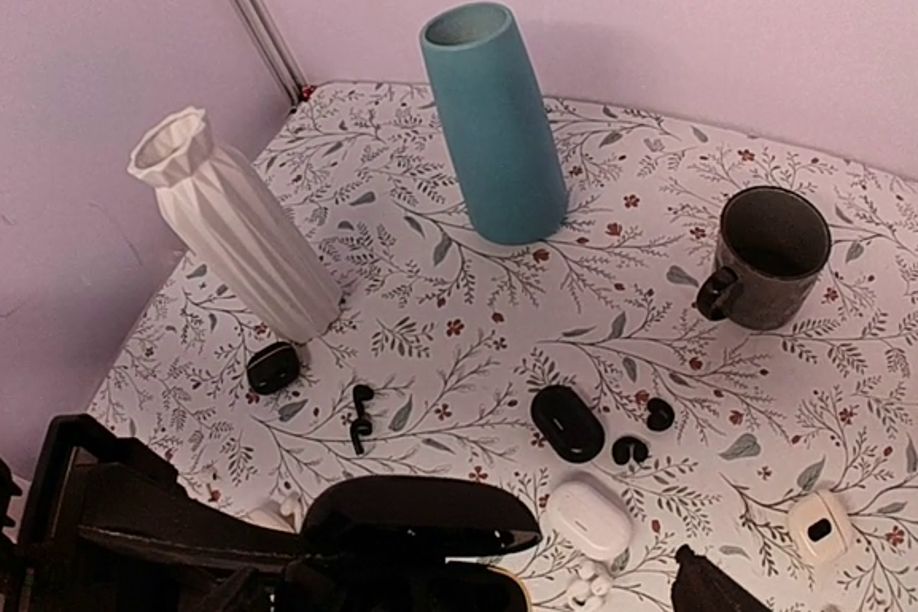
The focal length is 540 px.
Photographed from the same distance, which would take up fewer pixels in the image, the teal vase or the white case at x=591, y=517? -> the white case
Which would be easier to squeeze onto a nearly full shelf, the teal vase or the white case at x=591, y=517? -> the white case
